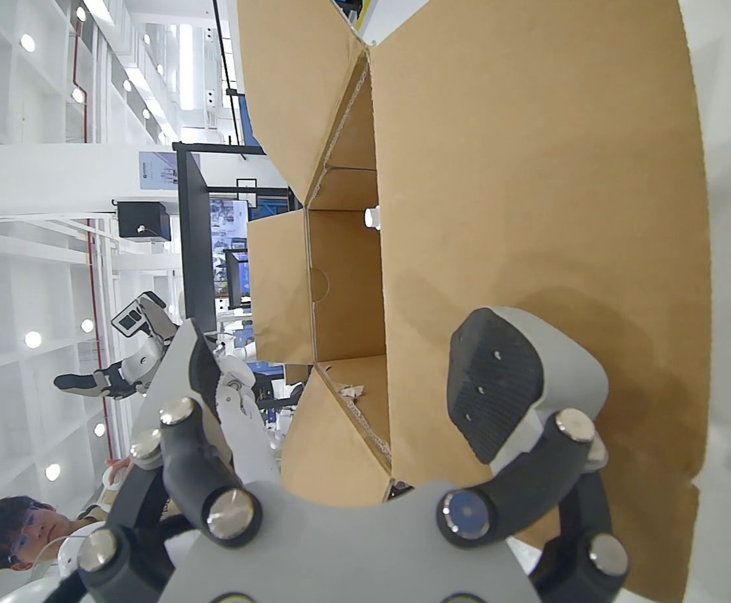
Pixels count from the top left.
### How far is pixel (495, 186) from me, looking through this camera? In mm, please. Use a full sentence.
From the viewpoint of this photo, pixel (495, 186) is 119 mm away.

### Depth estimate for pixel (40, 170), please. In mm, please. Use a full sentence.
Pixel (40, 170) has a depth from the camera of 2915 mm.

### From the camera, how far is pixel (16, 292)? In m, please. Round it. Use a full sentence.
Seen from the camera, pixel (16, 292) lies at a depth of 3.36 m.

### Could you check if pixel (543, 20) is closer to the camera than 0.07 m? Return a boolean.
False

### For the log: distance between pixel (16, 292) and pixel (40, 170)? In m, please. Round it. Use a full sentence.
Pixel (16, 292) and pixel (40, 170) are 1.48 m apart.

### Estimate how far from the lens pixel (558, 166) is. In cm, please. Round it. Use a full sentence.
Looking through the camera, pixel (558, 166) is about 10 cm away.

